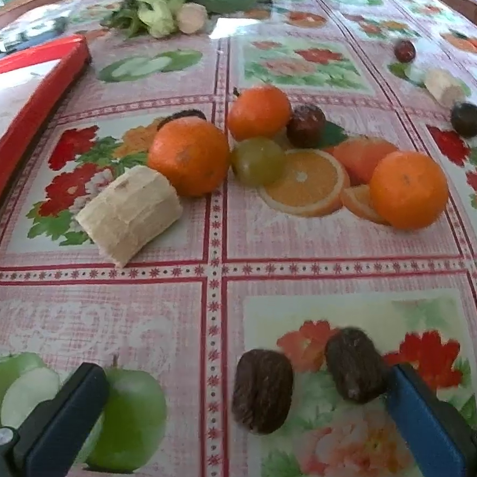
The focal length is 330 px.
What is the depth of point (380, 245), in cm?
13.9
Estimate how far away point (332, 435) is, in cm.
10.1
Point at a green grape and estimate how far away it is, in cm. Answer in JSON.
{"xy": [258, 161], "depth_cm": 14.2}
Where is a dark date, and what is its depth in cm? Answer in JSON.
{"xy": [307, 125], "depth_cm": 15.7}
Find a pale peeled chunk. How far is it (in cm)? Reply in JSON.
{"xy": [129, 213], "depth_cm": 11.7}
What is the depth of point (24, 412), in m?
0.102
